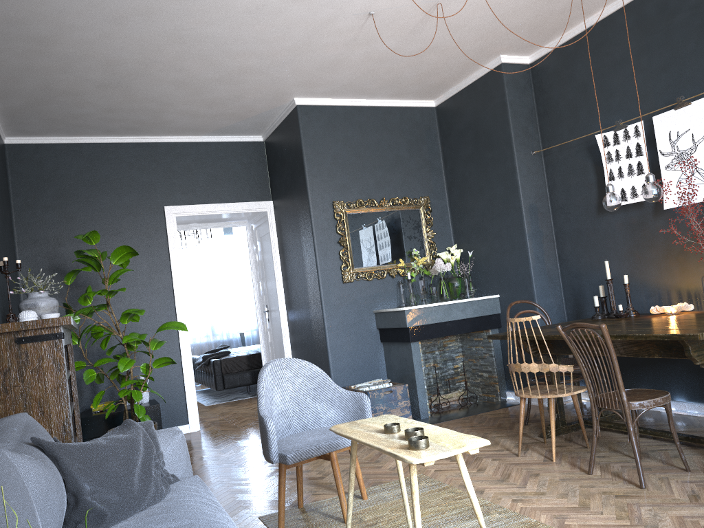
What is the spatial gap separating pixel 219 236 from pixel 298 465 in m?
8.30

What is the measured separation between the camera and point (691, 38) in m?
3.97

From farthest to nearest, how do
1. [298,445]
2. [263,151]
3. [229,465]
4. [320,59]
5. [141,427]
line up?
1. [263,151]
2. [320,59]
3. [229,465]
4. [298,445]
5. [141,427]

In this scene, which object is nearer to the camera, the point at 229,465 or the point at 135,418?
the point at 229,465

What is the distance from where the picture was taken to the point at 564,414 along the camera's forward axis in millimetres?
4167

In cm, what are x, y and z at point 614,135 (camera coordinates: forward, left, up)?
(449, -193, 102)

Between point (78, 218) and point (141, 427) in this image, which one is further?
point (78, 218)

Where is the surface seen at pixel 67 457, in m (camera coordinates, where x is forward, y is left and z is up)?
(2.00, 0.93, -0.60)

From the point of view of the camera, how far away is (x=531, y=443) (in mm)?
4016

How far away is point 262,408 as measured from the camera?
3.05m

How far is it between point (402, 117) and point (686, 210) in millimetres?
3081

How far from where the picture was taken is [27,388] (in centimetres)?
275

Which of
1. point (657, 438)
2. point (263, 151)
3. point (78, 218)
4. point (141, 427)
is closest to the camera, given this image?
point (141, 427)

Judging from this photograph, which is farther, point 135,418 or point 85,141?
point 85,141

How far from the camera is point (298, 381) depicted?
11.0 feet

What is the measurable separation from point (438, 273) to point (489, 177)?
3.59 feet

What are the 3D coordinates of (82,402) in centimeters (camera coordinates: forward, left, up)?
(572, 253, -121)

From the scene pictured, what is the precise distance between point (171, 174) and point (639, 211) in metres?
4.37

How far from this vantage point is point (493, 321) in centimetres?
557

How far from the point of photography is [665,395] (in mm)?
3060

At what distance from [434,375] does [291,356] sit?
5.21ft

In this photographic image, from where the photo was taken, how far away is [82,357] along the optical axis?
18.9 feet

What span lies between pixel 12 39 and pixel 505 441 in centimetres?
415
